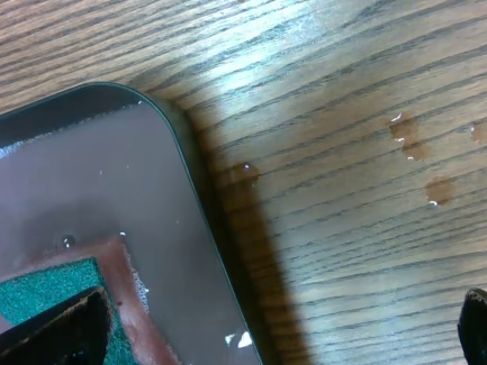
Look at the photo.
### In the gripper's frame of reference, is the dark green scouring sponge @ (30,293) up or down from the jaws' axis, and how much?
Down 4.7 cm.

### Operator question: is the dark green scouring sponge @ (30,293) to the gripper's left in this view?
yes

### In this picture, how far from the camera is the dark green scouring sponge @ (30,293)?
Approximately 16.4 cm.

